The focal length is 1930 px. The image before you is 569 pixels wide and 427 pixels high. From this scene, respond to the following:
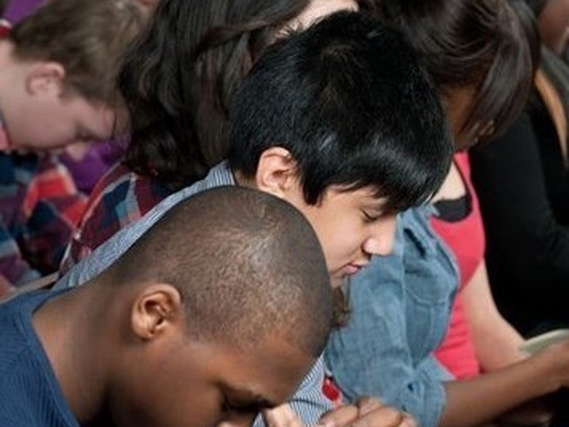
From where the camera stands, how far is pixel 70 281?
2.20m

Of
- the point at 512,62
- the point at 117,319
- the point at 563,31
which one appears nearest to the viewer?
the point at 117,319

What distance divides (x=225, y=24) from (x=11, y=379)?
81cm

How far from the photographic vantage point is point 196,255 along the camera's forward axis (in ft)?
5.99

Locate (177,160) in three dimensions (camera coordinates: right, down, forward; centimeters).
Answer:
(-14, -7, 251)

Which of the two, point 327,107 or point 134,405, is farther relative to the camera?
point 327,107

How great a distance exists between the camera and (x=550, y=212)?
11.0 feet

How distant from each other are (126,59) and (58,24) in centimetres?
97

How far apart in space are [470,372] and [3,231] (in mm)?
943

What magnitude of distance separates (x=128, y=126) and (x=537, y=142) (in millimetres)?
987

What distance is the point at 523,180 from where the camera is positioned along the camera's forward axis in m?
3.26

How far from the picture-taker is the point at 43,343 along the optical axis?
6.14 feet

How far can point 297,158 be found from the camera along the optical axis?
218 centimetres

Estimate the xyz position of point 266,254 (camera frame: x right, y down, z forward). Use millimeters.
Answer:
(-17, 38, 1819)

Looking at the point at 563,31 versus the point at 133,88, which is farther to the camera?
the point at 563,31

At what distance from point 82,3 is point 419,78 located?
1439mm

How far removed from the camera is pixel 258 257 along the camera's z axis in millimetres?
1815

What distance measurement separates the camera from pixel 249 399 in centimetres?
182

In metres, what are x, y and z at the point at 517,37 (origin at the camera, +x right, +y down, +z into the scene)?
(0.33, -0.25, 2.72)

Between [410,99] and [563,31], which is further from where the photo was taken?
[563,31]

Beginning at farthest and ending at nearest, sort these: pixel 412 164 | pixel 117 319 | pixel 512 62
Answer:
pixel 512 62 → pixel 412 164 → pixel 117 319

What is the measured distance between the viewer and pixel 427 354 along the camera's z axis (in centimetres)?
278

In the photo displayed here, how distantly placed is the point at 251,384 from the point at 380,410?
0.34 meters
